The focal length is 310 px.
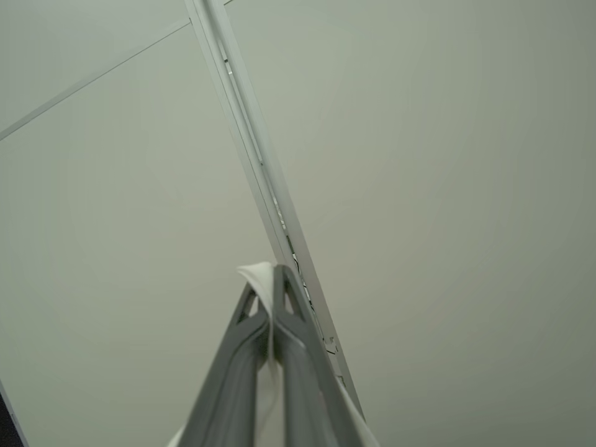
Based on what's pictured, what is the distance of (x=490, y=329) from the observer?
0.58 metres

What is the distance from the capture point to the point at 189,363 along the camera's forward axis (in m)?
0.68

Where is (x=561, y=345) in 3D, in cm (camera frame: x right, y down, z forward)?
(47.4, 22.0, 56.3)

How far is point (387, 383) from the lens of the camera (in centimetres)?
62.2

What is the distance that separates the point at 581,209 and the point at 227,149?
2.147 feet

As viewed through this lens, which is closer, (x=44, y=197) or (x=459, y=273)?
(x=459, y=273)

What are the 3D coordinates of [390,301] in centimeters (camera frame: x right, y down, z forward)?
(18.1, 15.6, 61.7)

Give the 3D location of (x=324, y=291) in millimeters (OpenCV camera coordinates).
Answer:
(53, 143, 641)

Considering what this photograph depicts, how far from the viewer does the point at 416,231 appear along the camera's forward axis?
606 mm

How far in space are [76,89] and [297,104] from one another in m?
0.54

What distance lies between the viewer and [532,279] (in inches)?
22.46

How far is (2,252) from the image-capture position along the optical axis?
0.76 metres

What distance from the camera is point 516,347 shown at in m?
0.58

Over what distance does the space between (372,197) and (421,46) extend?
27.7 cm

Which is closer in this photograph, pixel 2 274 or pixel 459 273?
pixel 459 273

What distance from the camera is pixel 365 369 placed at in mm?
630

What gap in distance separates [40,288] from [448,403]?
3.366 feet

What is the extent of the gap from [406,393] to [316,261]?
1.072 ft

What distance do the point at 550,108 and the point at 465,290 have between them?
13.47 inches

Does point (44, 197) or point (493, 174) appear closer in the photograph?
point (493, 174)

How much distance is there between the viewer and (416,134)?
1.959ft
